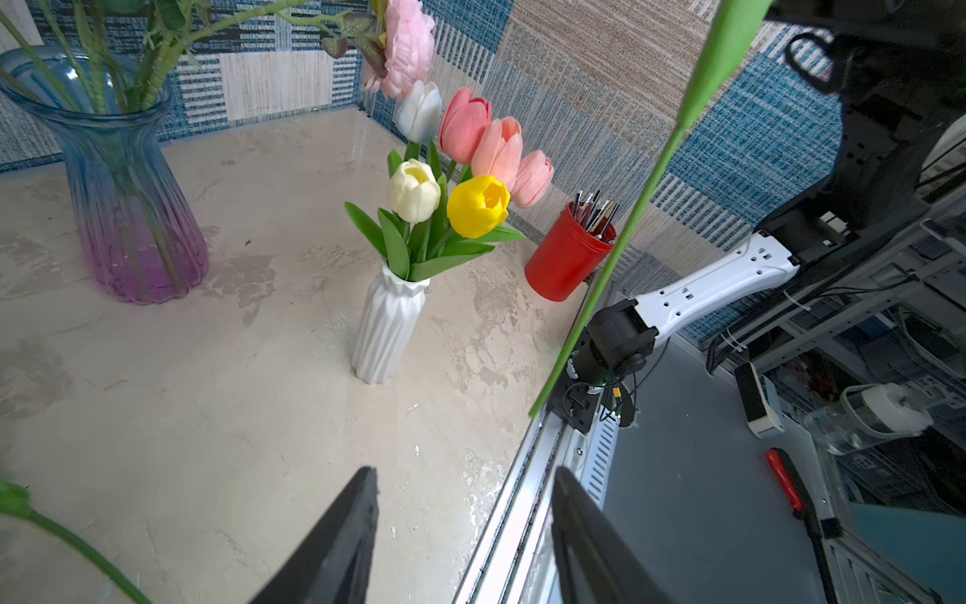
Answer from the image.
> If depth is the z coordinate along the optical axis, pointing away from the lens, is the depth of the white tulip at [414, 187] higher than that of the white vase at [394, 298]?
no
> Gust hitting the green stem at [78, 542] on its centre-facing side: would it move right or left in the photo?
left
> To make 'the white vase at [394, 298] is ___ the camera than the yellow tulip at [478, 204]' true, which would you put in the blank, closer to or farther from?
farther from
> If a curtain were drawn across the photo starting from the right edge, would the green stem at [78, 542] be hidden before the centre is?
no
